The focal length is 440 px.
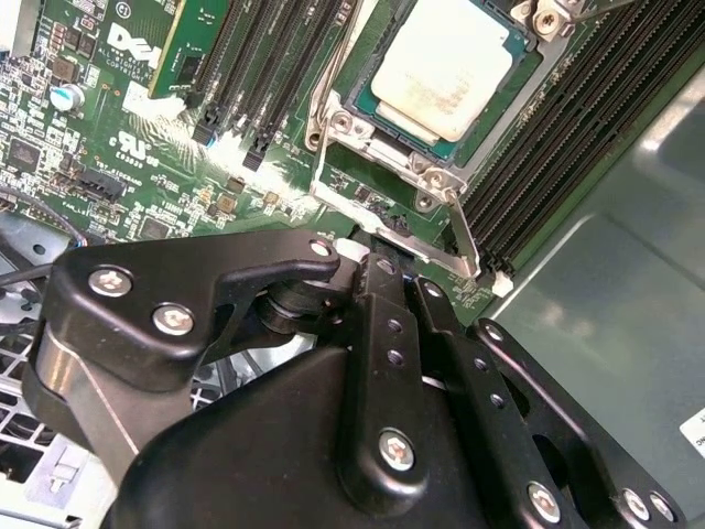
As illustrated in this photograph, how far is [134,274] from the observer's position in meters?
0.075

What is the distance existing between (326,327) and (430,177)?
0.322ft

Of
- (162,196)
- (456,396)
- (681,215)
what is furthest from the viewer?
(162,196)

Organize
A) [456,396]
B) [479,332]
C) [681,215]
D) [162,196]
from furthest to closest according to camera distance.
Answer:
[162,196], [681,215], [479,332], [456,396]

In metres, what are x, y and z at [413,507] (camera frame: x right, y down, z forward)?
(0.009, 0.035, 0.061)

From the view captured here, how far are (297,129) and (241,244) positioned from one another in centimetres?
9.4

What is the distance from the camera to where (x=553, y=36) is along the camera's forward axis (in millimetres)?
161

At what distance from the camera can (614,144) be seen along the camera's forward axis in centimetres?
18.6

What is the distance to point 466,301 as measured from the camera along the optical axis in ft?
0.742

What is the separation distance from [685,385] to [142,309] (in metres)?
0.150

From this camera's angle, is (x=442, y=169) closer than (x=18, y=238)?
Yes

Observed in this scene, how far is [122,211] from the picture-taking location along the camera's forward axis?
0.194 metres

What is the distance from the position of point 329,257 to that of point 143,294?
0.168 feet

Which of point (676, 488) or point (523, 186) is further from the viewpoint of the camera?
point (523, 186)

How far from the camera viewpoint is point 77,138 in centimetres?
17.7

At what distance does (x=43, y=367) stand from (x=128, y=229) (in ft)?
0.463

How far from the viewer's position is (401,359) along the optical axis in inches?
3.30

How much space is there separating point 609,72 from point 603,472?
0.506 ft

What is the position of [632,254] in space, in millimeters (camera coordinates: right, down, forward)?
(109, -3, 167)

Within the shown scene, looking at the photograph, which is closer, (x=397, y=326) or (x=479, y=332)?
(x=397, y=326)

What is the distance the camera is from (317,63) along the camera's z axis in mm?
165

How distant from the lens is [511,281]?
0.668ft

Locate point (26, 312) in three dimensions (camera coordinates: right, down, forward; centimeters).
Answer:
(-17.1, 2.7, 22.9)
